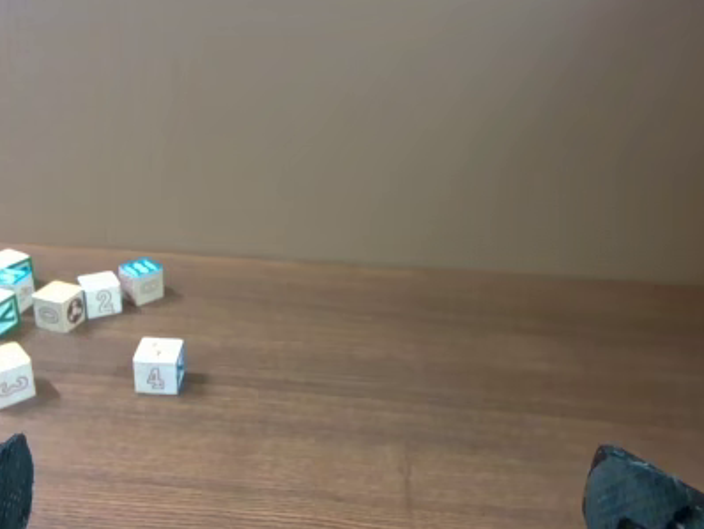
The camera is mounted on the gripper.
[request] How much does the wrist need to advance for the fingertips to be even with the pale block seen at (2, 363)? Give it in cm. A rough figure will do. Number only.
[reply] 25
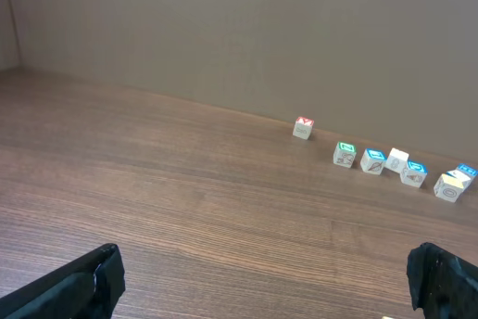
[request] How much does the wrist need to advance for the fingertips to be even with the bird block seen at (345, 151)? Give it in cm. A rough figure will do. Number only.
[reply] 38
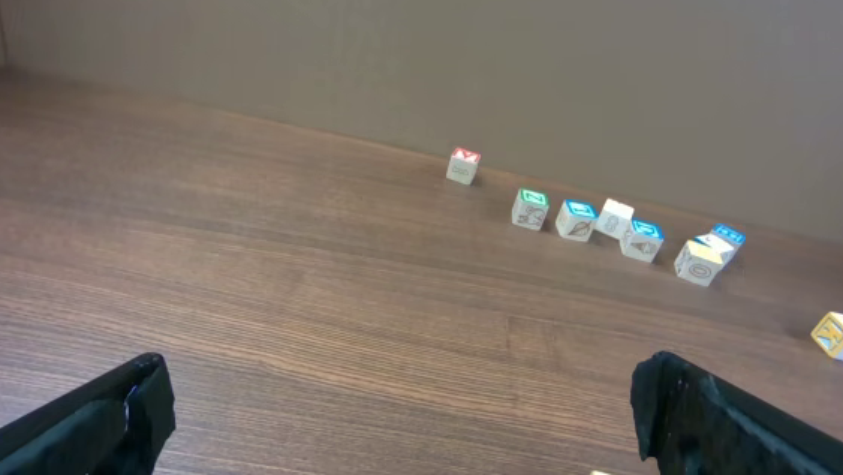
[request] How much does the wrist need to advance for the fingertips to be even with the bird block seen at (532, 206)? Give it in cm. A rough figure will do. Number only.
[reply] 38
